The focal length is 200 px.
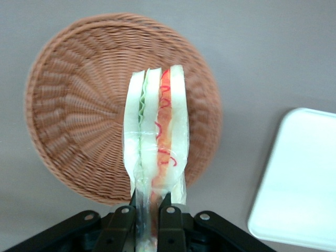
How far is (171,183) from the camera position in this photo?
134 mm

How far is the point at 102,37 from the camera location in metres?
0.291

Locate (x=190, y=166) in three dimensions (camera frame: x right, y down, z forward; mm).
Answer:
(34, 61, 327)

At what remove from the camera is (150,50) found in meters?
0.311

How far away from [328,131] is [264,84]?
0.473ft

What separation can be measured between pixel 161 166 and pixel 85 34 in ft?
0.782

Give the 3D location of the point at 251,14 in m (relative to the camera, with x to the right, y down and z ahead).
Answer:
(0.126, -0.175, 0.312)

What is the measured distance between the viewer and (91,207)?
0.406 meters

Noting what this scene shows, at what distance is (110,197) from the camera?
34.2 cm

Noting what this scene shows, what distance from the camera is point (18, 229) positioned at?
0.423 metres

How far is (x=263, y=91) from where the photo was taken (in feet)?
1.118

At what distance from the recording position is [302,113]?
346 millimetres

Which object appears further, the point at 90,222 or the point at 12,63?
the point at 12,63

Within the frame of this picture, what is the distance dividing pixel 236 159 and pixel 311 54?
0.209 metres

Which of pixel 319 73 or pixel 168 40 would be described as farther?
pixel 319 73

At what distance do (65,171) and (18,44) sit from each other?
0.220m

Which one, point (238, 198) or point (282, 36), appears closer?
point (282, 36)

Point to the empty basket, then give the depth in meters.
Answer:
(79, 116), 0.348 meters

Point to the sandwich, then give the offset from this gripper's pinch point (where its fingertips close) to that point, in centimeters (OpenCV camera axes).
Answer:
(155, 136), offset (0.2, -4.7, -1.6)
